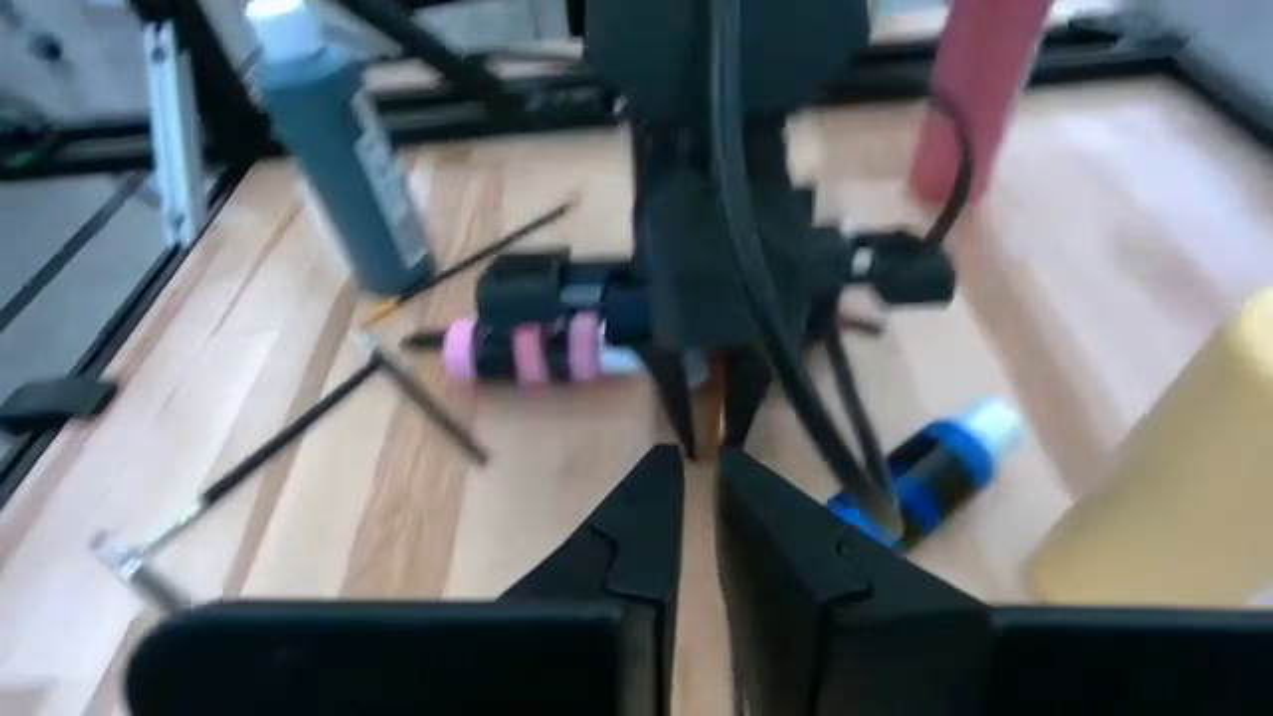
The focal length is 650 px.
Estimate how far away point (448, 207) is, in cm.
45.8
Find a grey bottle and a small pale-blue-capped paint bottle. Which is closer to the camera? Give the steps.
Grey bottle: pixel (307, 76), depth ≈ 30.1 cm
Small pale-blue-capped paint bottle: pixel (943, 464), depth ≈ 25.2 cm
Depths: 25.2 < 30.1
Closer to the camera: small pale-blue-capped paint bottle
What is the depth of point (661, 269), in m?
0.20
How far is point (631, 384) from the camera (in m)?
0.33
